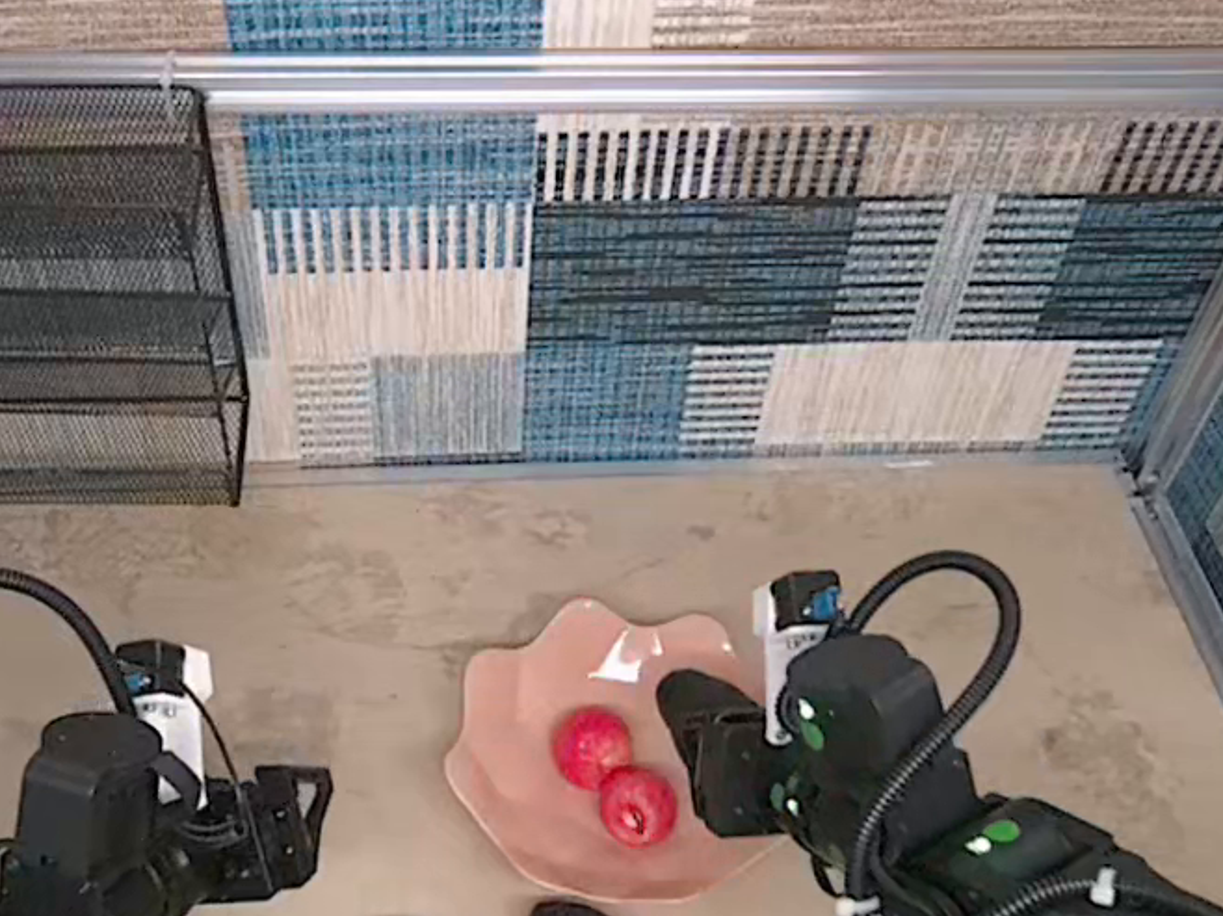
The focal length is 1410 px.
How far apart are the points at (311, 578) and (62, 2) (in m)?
0.466
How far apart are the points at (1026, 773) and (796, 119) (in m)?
0.509
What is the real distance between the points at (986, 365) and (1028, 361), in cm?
3.4
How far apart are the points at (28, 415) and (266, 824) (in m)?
0.591
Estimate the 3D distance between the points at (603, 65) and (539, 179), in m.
0.105
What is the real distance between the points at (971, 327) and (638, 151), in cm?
33.9
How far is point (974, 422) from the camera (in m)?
1.252
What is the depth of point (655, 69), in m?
0.973
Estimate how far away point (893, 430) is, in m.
1.254
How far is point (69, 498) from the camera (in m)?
1.236
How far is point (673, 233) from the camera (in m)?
1.099
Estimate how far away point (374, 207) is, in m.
1.075
